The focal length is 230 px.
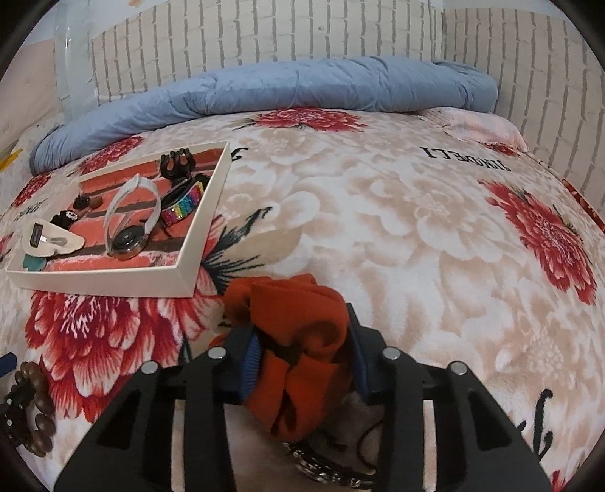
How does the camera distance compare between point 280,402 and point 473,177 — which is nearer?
point 280,402

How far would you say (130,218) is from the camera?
0.22 meters

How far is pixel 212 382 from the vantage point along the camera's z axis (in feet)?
0.20

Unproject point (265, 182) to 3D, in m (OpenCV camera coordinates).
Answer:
(-0.045, -0.077, 0.265)

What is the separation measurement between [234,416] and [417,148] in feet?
1.50

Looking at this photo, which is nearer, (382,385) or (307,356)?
(382,385)

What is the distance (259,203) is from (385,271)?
14.2 cm

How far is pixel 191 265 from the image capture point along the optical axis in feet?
0.50

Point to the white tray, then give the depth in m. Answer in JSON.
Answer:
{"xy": [189, 273], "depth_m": 0.148}

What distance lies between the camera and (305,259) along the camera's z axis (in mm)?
176

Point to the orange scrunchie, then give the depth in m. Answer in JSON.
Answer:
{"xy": [298, 332], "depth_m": 0.086}

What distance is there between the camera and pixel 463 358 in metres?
0.11

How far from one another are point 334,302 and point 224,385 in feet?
0.17

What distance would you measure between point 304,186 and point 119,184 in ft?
1.02

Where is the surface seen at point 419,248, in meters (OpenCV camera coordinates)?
(0.098, 0.001, 0.178)

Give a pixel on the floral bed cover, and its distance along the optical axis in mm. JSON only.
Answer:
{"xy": [378, 212], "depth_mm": 213}

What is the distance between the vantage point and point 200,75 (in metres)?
0.56

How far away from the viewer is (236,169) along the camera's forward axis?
0.29m

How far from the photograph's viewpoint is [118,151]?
444 mm

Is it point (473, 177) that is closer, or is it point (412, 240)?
point (412, 240)
